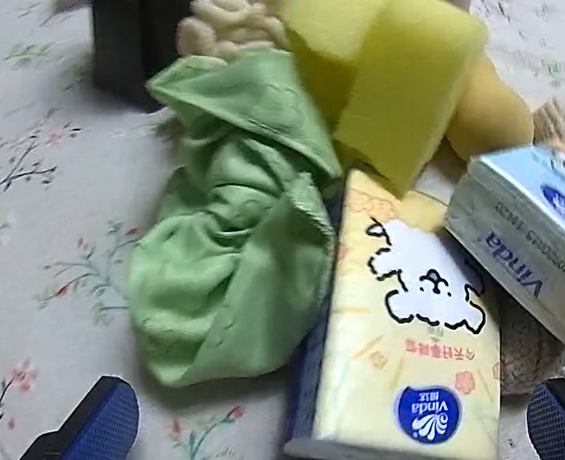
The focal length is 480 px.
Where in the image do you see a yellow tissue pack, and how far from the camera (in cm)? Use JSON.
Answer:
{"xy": [397, 334], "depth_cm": 10.8}

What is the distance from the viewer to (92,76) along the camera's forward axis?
0.232 meters

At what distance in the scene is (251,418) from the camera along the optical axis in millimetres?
132

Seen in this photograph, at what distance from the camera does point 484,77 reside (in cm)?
16.8

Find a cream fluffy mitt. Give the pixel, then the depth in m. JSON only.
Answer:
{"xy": [226, 22], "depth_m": 0.159}

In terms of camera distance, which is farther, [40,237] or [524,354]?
[40,237]

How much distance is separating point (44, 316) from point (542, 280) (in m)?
0.156

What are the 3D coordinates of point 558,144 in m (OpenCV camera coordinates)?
(0.095, -0.031, 0.147)

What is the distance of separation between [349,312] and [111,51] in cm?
16.8

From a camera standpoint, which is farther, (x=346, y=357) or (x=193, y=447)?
(x=193, y=447)

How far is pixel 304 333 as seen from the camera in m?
0.116

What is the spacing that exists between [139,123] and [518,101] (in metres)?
0.161

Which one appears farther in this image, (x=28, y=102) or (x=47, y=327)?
(x=28, y=102)

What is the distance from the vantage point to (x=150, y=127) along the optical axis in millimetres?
205

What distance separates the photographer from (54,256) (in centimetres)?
16.8

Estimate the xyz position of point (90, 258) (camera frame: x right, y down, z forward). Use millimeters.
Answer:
(-71, 10, 167)

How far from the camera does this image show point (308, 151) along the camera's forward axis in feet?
0.400

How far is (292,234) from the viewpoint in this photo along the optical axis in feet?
0.368

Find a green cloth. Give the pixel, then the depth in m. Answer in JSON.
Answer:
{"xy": [226, 247], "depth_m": 0.126}

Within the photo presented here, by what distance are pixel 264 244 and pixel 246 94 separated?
3.9cm
